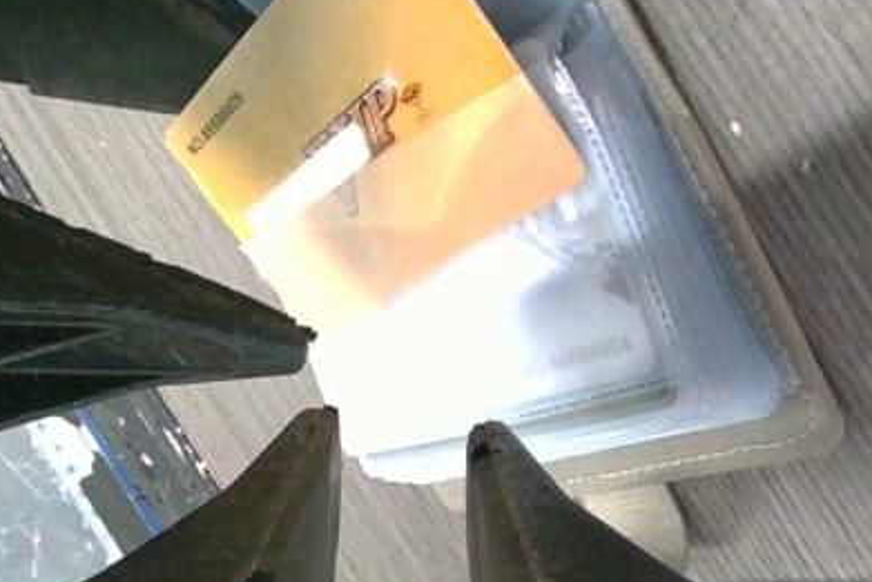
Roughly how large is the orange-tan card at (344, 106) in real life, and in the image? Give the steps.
Real size ≈ 5.2 cm
Edge pixels: (272, 2), (449, 259)
Size in the image = √((449 − 272)² + (259 − 2)²) = 312 px
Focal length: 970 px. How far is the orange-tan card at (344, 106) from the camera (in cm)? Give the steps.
Distance = focal length × real size / size in the image = 970 × 5.2 / 312 = 16.2 cm
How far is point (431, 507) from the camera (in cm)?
24.2
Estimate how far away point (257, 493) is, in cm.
10.9
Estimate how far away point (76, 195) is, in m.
0.300
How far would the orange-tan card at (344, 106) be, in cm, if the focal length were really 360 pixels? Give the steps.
Distance = focal length × real size / size in the image = 360 × 5.2 / 312 = 6.0 cm
